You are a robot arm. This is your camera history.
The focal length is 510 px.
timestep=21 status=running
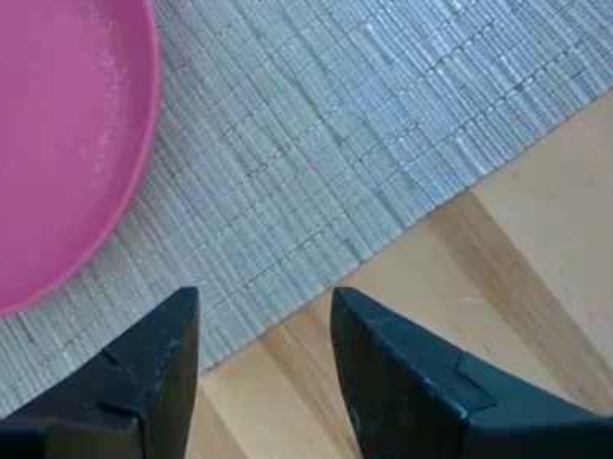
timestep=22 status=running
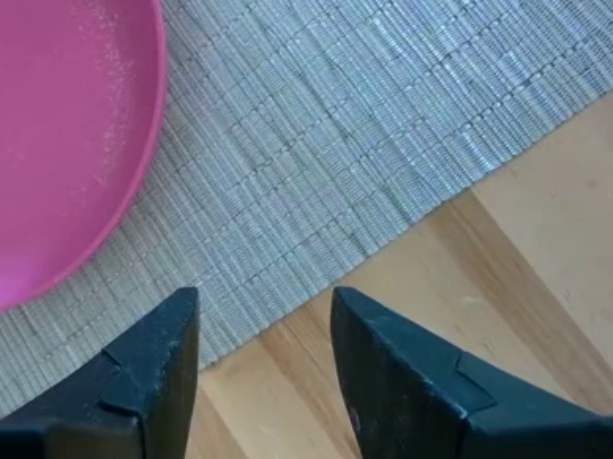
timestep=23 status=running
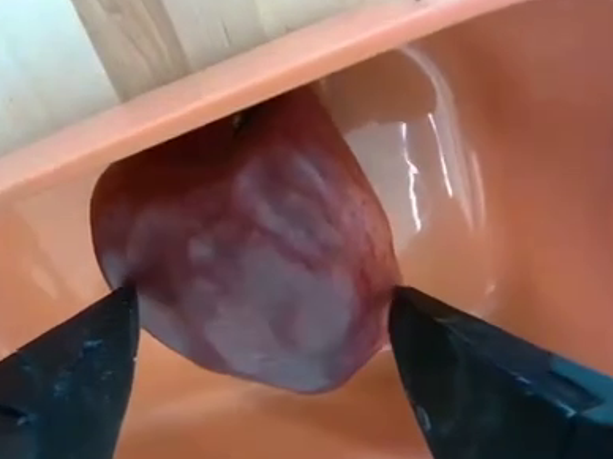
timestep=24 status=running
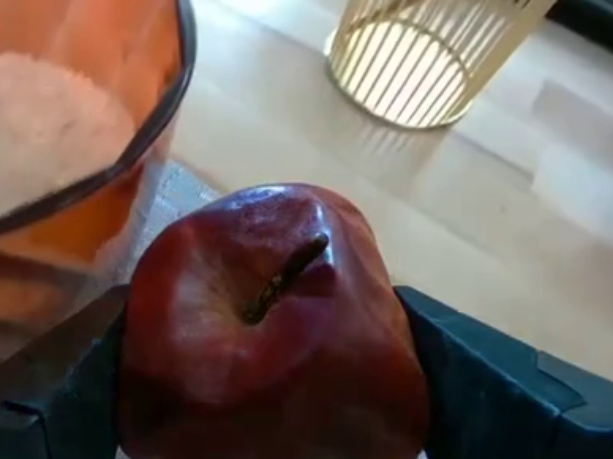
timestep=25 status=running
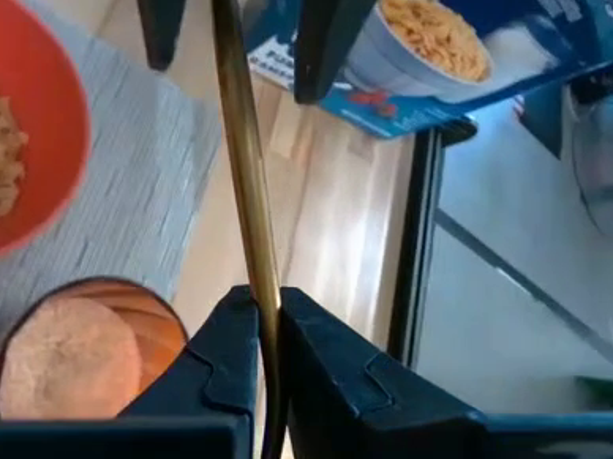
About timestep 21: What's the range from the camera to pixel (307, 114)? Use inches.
Somewhere near 8.0 inches.

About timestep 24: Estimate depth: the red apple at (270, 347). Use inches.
Roughly 3.1 inches from the viewpoint.

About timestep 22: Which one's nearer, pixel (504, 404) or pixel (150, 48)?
Pixel (504, 404) is in front.

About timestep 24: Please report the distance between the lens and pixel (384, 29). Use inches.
Maybe 8.7 inches.

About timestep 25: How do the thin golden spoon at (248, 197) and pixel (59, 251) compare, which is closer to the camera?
That's the thin golden spoon at (248, 197).

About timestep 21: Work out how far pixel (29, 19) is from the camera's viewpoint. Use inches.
8.3 inches from the camera.

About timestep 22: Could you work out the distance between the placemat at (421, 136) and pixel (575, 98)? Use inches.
Roughly 2.0 inches in a straight line.

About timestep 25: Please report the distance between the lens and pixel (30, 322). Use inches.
8.5 inches.

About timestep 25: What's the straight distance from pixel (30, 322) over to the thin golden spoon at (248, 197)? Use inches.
It comes to 6.6 inches.

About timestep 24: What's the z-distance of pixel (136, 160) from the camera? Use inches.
I'd estimate 2.8 inches.

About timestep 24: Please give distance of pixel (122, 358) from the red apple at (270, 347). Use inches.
The distance is about 1.0 inches.

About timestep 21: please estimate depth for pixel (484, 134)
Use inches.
Looks like 7.7 inches.

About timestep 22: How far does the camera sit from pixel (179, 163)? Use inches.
Estimated at 8.2 inches.

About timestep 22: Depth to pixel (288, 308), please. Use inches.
Roughly 8.0 inches.

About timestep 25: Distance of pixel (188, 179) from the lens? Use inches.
Around 14.9 inches.

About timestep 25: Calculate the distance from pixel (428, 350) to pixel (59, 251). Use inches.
Around 68.8 inches.

